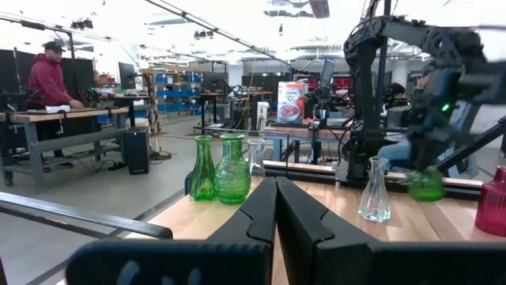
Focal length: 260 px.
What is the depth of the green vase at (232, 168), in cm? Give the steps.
Physical size ≈ 13.8 cm
Endpoints: (232, 134), (232, 203)
Size in pixels = 203 − 134 = 69 px
Depth = focal length × physical size / size in pixels = 260 × 13.8 / 69 = 52.0 cm
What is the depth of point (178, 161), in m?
4.10
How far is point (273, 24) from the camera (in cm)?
493.1
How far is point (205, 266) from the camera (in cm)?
3.5
